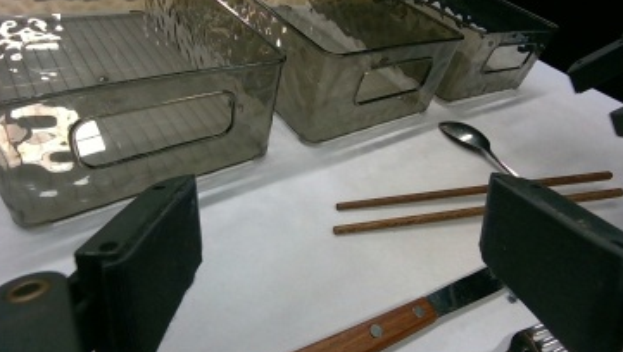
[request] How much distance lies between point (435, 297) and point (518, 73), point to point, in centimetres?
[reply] 33.2
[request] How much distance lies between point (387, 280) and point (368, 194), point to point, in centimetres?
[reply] 6.8
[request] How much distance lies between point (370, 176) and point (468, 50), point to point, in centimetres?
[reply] 17.0
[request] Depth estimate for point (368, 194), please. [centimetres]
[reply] 26.2
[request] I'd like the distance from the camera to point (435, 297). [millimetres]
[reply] 204
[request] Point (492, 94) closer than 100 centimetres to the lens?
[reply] Yes.
